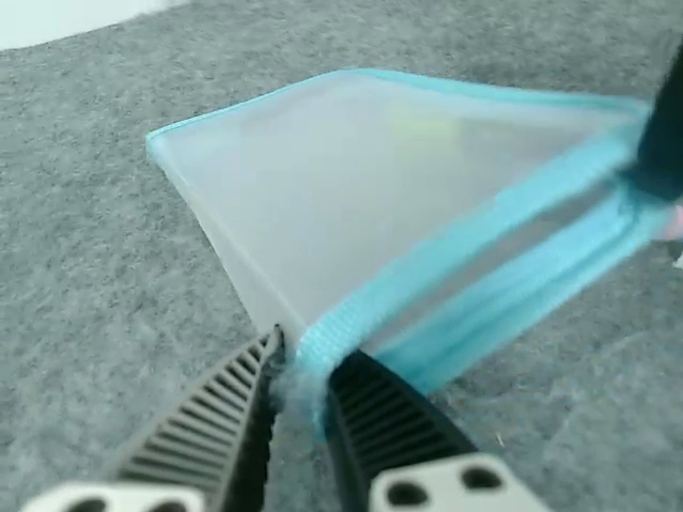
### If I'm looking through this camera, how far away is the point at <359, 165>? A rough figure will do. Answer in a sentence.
From the viewpoint of this photo, the point at <359, 165> is 9 inches away.

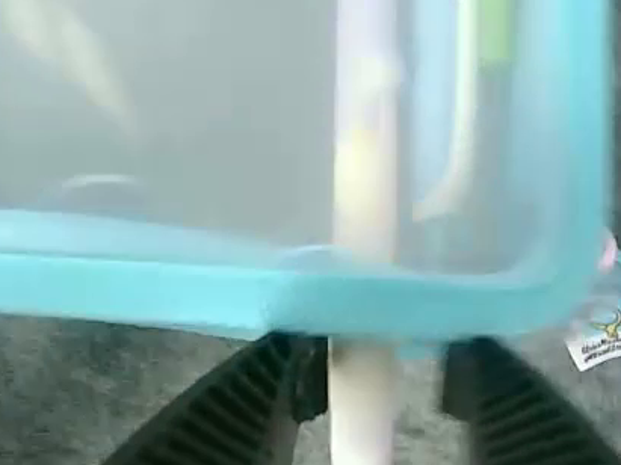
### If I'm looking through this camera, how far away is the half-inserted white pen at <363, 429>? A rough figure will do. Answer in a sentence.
From the viewpoint of this photo, the half-inserted white pen at <363, 429> is 5 inches away.

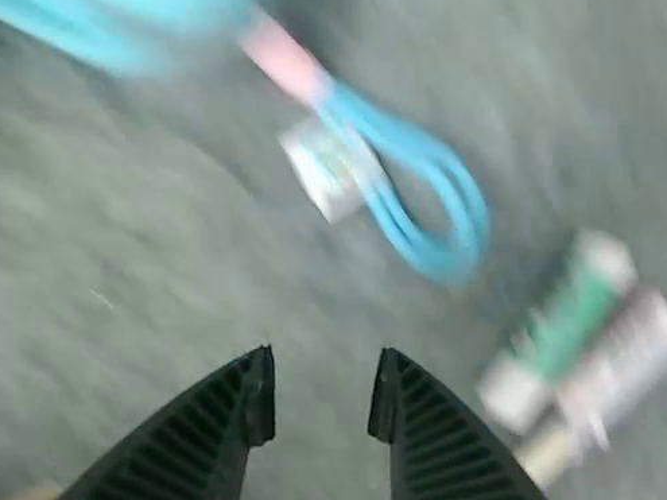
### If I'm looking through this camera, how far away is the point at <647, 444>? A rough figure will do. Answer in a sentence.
From the viewpoint of this photo, the point at <647, 444> is 11 inches away.

